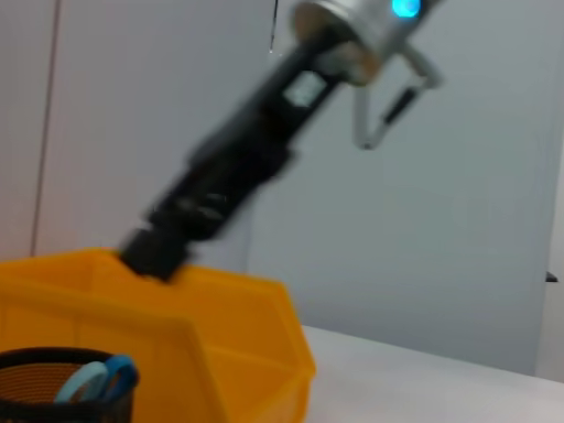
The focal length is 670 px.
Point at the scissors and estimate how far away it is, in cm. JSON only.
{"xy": [106, 381], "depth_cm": 32.5}
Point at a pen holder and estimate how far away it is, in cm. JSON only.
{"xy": [12, 387], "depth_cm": 36.1}
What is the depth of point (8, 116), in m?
0.510
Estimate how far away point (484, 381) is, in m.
0.723
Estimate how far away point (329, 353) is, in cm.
76.5
